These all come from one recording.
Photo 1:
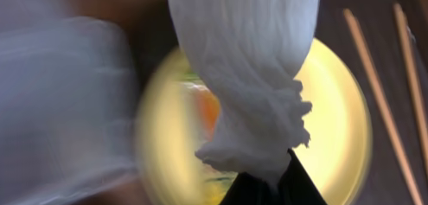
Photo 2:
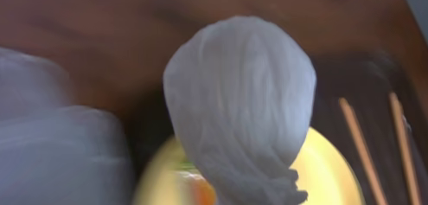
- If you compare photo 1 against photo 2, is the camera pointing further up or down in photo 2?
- Up.
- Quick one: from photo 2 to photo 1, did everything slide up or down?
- Up.
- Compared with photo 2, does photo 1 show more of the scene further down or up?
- Down.
